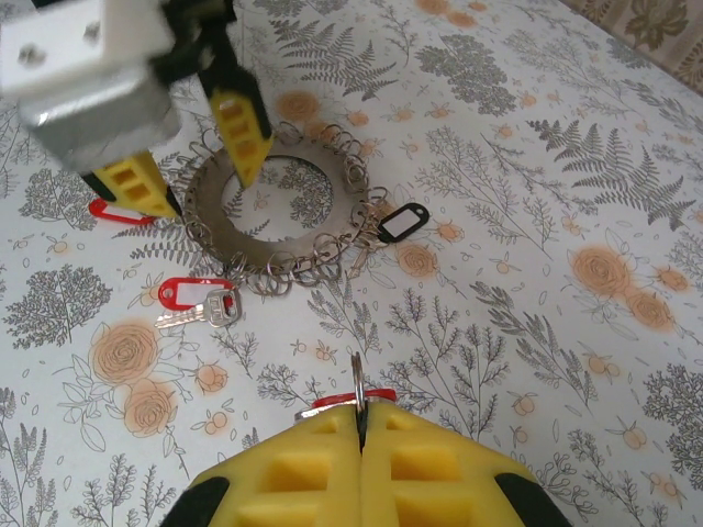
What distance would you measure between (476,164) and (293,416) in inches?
10.08

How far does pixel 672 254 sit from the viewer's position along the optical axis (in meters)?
0.339

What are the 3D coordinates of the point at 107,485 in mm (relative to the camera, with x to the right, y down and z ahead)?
(-134, 120, 229)

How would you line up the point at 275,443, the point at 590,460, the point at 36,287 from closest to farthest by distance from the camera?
the point at 275,443, the point at 590,460, the point at 36,287

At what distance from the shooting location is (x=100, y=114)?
130mm

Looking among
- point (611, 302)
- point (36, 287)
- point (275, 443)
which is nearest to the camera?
point (275, 443)

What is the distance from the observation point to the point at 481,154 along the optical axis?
0.379 meters

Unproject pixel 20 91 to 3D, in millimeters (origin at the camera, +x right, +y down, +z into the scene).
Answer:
(-98, -50, 124)

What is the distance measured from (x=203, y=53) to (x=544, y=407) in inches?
10.48

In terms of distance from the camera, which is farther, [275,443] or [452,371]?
[452,371]

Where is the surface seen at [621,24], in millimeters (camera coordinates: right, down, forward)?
(328, -294, 522)

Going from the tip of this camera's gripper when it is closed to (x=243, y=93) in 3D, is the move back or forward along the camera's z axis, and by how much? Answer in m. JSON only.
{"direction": "forward", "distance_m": 0.112}

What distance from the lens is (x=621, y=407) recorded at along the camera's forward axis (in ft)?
0.892

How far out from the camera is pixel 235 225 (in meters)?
0.321

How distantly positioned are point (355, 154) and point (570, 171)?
0.191m

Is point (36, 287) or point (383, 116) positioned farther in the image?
point (383, 116)

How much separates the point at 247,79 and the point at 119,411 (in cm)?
19.9

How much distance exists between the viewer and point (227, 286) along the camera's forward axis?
29.2 centimetres

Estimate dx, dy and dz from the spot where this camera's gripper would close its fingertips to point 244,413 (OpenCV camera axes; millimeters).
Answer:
(-67, 53, 160)

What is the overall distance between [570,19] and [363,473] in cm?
60.5

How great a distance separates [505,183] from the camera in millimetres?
363

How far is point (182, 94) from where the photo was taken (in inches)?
15.27

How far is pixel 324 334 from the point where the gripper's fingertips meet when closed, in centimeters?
19.0

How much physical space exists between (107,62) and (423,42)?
0.403 m

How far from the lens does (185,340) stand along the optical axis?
0.894 feet

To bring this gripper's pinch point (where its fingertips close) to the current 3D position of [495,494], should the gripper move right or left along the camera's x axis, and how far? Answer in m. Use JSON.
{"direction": "right", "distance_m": 0.018}

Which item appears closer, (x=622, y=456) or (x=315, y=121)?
(x=622, y=456)
